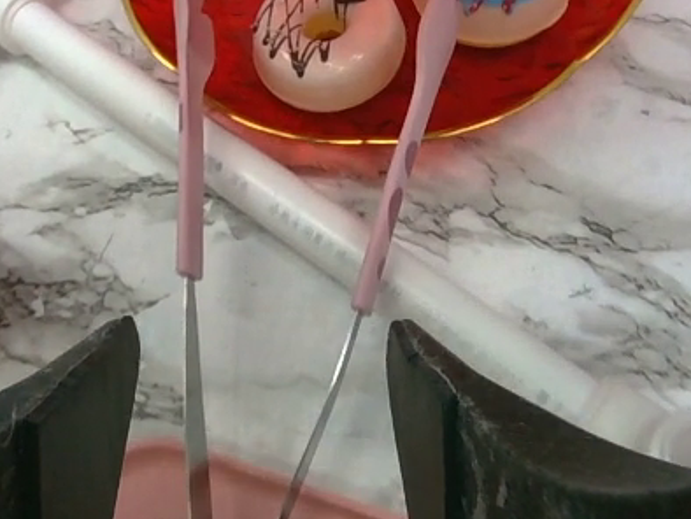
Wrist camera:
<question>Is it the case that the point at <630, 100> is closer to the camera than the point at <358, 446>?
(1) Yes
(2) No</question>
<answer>(2) No</answer>
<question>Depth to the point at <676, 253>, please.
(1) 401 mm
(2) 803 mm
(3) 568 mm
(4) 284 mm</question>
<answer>(4) 284 mm</answer>
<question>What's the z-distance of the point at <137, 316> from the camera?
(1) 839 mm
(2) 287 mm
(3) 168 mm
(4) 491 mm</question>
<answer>(2) 287 mm</answer>
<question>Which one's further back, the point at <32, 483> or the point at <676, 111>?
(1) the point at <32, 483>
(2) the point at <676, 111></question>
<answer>(2) the point at <676, 111></answer>
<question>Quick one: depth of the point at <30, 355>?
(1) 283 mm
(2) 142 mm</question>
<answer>(1) 283 mm</answer>
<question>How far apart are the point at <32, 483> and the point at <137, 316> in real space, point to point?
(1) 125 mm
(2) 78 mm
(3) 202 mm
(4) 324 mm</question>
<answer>(3) 202 mm</answer>
